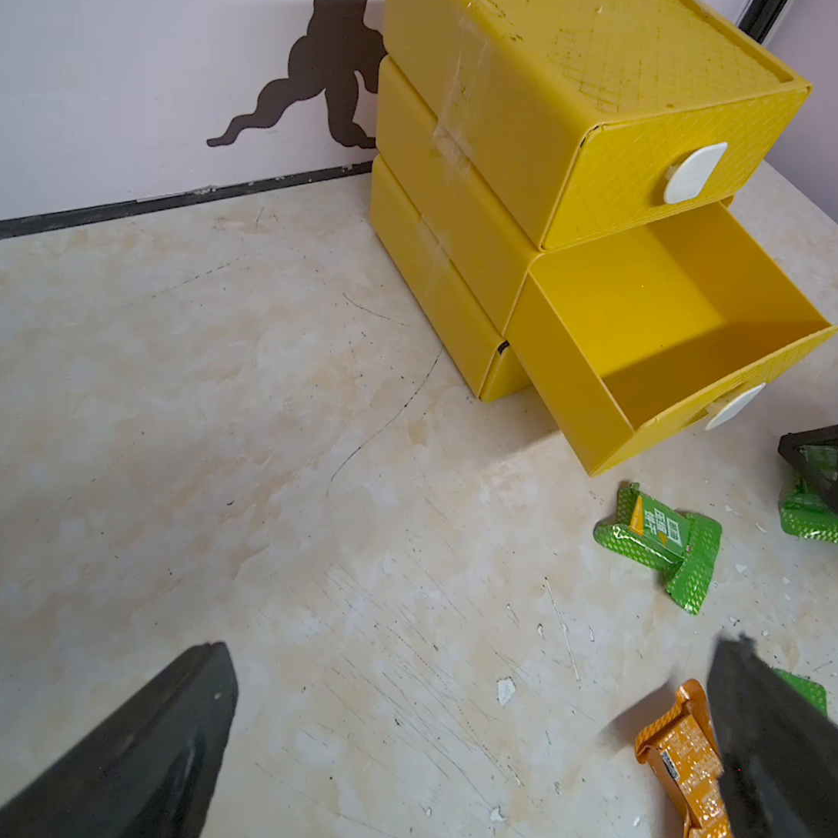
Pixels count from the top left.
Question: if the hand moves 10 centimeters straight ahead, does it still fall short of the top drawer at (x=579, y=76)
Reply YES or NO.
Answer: YES

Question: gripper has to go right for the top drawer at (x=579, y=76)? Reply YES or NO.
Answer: YES

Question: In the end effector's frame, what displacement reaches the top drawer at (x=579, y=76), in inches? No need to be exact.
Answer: right 2 inches, up 4 inches, forward 9 inches

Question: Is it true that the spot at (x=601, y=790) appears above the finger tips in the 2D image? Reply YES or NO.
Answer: NO

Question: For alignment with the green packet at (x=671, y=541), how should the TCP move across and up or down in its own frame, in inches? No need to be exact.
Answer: right 6 inches, down 7 inches

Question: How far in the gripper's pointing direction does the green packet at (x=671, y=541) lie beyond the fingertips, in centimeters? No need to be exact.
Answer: approx. 21 centimeters

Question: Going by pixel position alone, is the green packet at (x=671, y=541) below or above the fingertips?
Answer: above

